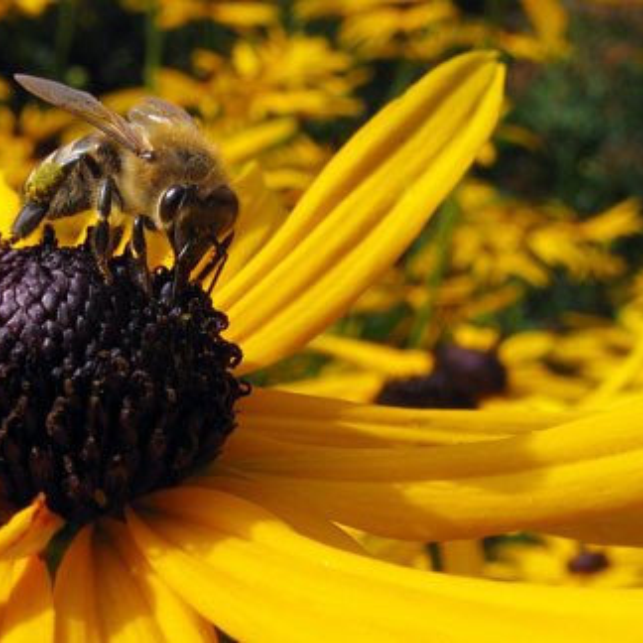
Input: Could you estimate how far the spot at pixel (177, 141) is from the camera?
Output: Roughly 9.6 centimeters.
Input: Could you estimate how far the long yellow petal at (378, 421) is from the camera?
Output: Roughly 9.0 centimeters.
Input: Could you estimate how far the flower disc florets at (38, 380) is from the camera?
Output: Roughly 8.2 centimeters.
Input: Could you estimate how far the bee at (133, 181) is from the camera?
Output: Roughly 9.6 centimeters.
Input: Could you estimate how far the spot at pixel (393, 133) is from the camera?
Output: Roughly 8.9 centimeters.
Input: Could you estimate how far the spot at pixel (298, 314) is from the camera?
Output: Roughly 9.1 centimeters.
